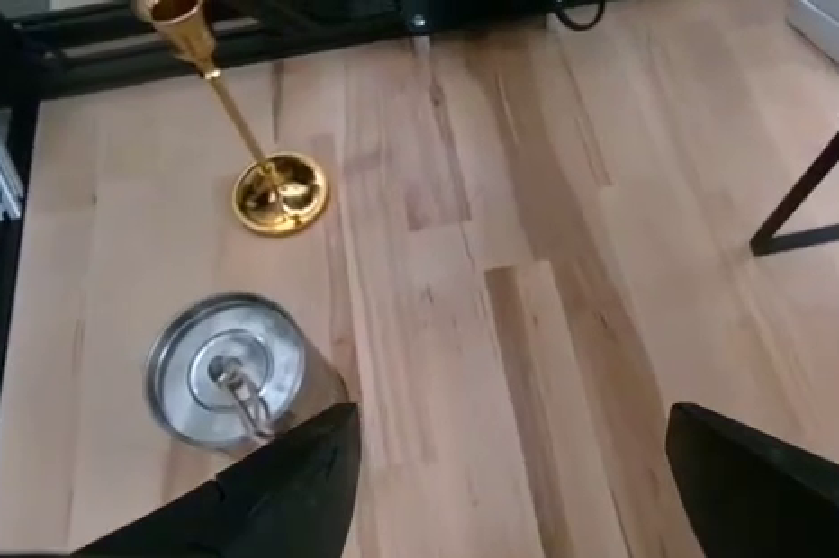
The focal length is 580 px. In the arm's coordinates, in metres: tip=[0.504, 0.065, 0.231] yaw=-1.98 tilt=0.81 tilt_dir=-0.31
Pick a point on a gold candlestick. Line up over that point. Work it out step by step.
Gold candlestick: pixel (281, 186)
Where the gripper would land: (535, 544)
Offset right in the picture ≈ -0.165 m
Offset up in the picture ≈ 0.232 m
Picture right, in the arm's axes = (cos(yaw), sin(yaw)) = (cos(-1.98), sin(-1.98)) = (-0.398, -0.917)
Picture up, in the arm's axes = (-sin(yaw), cos(yaw)) = (0.917, -0.398)
Move = offset right * picture right + offset up * picture up = -0.165 * (-0.398, -0.917) + 0.232 * (0.917, -0.398) = (0.278, 0.059) m
Goal = tip + move = (0.504, 0.065) + (0.278, 0.059) = (0.782, 0.124) m
Length of the move = sqrt(0.278^2 + 0.059^2) = 0.284 m
Lined up before the move (within 0.02 m)? 0.284 >= 0.02, so no
